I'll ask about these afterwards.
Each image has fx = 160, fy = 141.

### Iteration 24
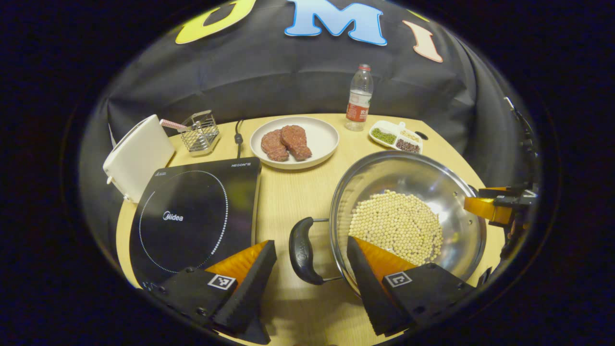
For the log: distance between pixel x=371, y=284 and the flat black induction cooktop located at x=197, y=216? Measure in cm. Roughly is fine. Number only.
23
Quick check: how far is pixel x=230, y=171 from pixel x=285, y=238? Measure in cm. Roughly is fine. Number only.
15
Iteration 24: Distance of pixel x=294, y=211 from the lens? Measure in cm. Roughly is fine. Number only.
24

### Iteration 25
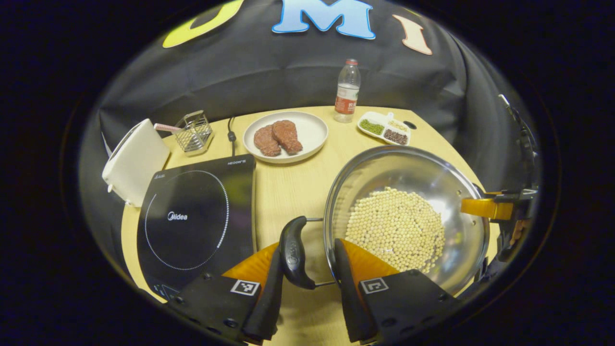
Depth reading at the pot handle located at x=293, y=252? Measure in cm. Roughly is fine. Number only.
11

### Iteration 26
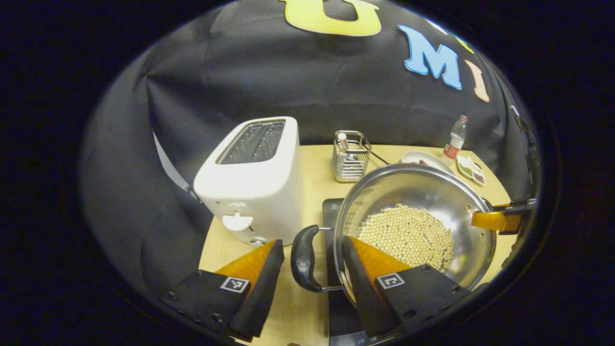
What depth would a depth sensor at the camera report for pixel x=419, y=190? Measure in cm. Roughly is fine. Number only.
22
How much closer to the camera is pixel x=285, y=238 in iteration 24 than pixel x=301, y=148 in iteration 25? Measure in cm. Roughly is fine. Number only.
13
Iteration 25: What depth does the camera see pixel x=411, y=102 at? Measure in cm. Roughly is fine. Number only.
53
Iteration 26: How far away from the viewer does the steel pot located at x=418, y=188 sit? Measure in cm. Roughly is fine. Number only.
22
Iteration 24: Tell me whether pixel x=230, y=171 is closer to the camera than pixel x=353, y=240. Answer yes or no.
No.
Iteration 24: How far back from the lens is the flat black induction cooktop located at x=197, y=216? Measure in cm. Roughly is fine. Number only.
17
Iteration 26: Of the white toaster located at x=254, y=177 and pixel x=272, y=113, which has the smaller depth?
white toaster located at x=254, y=177
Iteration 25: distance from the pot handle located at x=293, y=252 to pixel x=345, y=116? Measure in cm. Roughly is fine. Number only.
43
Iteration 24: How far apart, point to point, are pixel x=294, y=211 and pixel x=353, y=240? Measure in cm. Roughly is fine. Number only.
13
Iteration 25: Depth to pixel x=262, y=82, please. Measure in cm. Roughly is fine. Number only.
40
